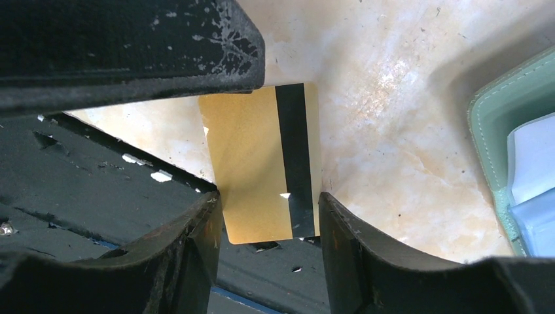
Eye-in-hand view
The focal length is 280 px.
Which is nearest the camera out of pixel <35, 218> and pixel <218, 105>?
Answer: pixel <218, 105>
dist pixel <400, 156> to pixel <329, 168> in cm? Number only.
Answer: 3.5
Is pixel <302, 173> nearer than 20 centimetres to the camera or not? Write 1 for yes and 0 for no.
Answer: 1
Camera distance of pixel <64, 241> in cm? Number only.
Answer: 16.4
How far is pixel <391, 174> from where the picture was taken in cm? Number only.
Answer: 14.2
How much distance separates the camera from pixel <329, 168> in cm? Number only.
Answer: 14.2
Checking: how far is pixel <400, 156> from my camera right now in cm? Number only.
Answer: 13.8
